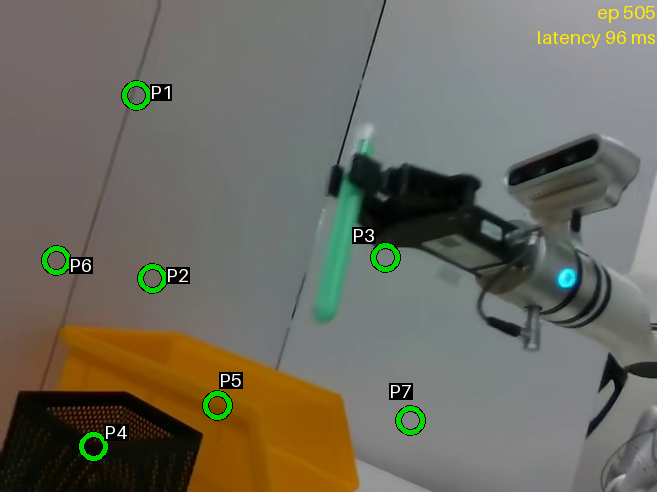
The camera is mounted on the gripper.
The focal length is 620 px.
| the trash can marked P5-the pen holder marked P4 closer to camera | pen holder |
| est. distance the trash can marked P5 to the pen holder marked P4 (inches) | 5 |
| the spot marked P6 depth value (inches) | 20 |
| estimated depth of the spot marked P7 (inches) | 32 |
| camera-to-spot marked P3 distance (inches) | 34 |
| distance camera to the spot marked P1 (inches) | 21 |
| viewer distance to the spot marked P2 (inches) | 24 |
